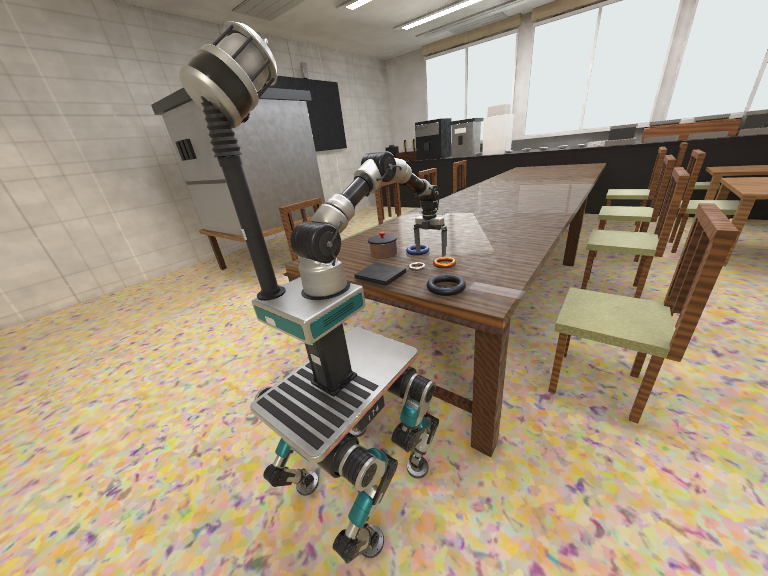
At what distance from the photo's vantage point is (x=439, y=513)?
1.174m

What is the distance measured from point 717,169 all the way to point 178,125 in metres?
6.405

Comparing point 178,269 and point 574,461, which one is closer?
point 574,461

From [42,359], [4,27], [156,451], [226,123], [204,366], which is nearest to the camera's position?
[226,123]

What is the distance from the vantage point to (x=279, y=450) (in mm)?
1176

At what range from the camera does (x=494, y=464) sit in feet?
4.344

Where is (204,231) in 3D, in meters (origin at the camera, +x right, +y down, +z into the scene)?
(-2.378, -0.749, 3.835)

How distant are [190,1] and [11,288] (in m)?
3.950

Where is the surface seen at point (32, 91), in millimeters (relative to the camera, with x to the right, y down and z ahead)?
(-3696, -2066, 3044)

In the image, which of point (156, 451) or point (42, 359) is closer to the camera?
point (156, 451)

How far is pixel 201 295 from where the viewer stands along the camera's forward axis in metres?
3.435

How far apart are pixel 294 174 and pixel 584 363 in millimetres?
3543

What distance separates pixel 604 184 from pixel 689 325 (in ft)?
14.454

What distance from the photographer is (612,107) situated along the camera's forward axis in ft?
16.211

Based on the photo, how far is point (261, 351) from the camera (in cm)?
229.9

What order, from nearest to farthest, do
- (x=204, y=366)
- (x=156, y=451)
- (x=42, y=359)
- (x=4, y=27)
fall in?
(x=156, y=451), (x=204, y=366), (x=42, y=359), (x=4, y=27)

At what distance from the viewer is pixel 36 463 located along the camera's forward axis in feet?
5.212

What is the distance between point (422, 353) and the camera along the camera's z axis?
2071 millimetres

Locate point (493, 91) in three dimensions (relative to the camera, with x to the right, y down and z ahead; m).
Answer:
(2.222, -3.987, 5.875)

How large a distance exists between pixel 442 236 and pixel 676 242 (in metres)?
3.333

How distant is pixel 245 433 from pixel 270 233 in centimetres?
240.3

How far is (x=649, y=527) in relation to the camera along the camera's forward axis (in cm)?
106.3

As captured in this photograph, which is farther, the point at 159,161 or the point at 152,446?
the point at 159,161
